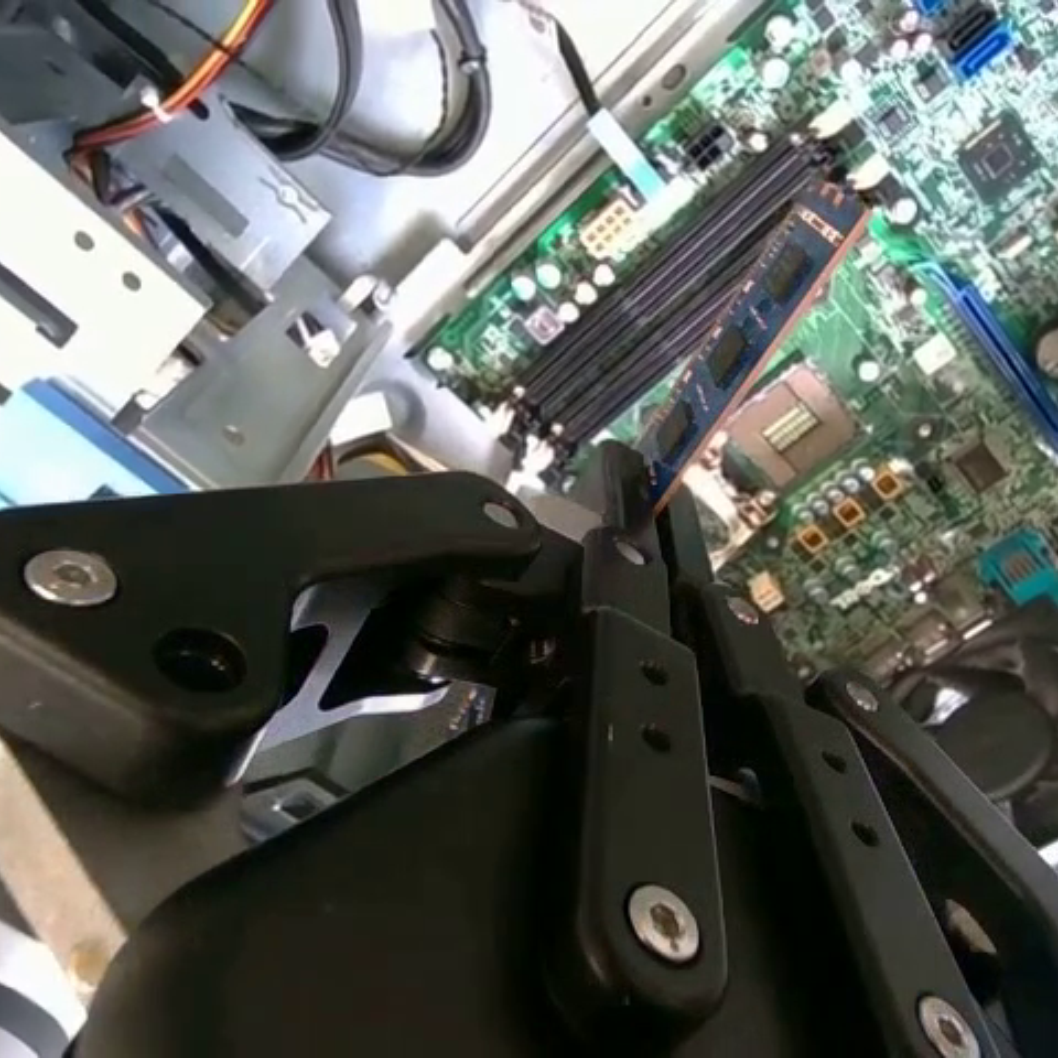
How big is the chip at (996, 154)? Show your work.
Actual size ≈ 2.3 cm
Endpoints: (981, 132), (1019, 187)
Size in the image = √((1019 - 981)² + (187 - 132)²) = 67 px
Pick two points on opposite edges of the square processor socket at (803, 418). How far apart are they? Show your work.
Actual size ≈ 4.1 cm
Endpoints: (751, 461), (835, 393)
Size in the image = √((835 - 751)² + (461 - 393)²) = 108 px
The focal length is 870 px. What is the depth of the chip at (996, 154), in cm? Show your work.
Depth = focal length · actual size / size in the image = 870 · 2.3 / 67 = 29.9 cm
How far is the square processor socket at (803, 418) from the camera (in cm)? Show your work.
Depth = focal length · actual size / size in the image = 870 · 4.1 / 108 = 33.0 cm
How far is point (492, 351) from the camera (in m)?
0.32
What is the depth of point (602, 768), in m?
0.07
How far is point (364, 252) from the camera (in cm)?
31.8
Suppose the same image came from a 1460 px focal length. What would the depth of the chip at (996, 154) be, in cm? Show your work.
Depth = focal length · actual size / size in the image = 1460 · 2.3 / 67 = 50.1 cm
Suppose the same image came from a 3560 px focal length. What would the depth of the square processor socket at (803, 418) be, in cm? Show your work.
Depth = focal length · actual size / size in the image = 3560 · 4.1 / 108 = 135.1 cm
